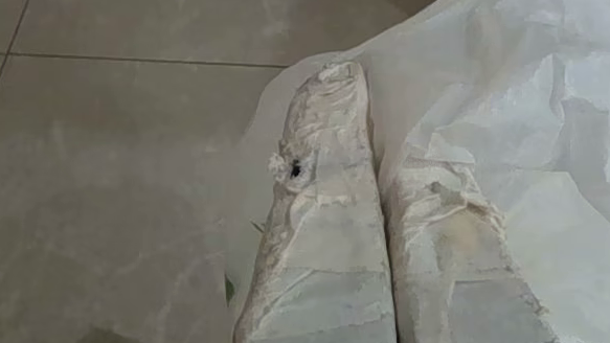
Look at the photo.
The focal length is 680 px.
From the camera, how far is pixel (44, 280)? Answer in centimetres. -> 77.3 cm
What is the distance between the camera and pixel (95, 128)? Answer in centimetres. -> 85.8 cm
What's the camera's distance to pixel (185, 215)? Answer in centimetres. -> 80.0 cm
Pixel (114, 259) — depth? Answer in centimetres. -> 78.1 cm
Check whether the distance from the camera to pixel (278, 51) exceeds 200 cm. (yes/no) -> No
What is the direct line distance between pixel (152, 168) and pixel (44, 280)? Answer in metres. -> 0.176 m
